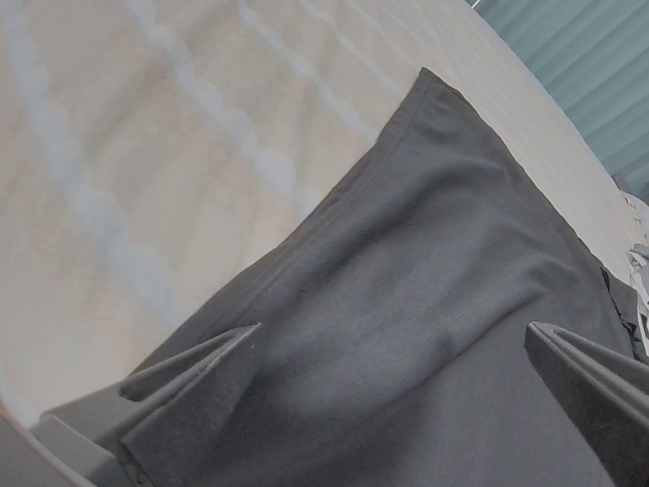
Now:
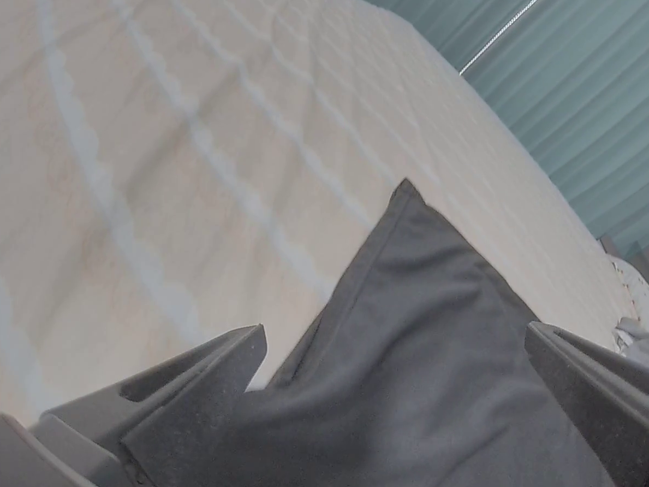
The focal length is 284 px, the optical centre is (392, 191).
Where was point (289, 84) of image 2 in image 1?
out of view
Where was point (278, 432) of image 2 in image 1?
[334, 240]
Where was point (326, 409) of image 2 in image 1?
[378, 227]
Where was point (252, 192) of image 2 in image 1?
[298, 56]
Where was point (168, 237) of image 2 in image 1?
[228, 77]
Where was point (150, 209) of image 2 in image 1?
[209, 57]
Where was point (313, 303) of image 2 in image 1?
[359, 145]
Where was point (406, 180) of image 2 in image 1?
[427, 69]
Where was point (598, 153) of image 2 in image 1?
[613, 91]
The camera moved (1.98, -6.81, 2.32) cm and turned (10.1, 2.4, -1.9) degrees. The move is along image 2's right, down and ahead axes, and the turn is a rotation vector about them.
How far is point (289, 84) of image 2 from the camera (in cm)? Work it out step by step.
Same point in image 1: out of view, so can't triangulate
Estimated depth ≈ 28.2 cm
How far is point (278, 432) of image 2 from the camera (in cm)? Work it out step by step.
Same point in image 1: (334, 240)
Lens distortion: too large to triangulate
Estimated depth ≈ 10.4 cm
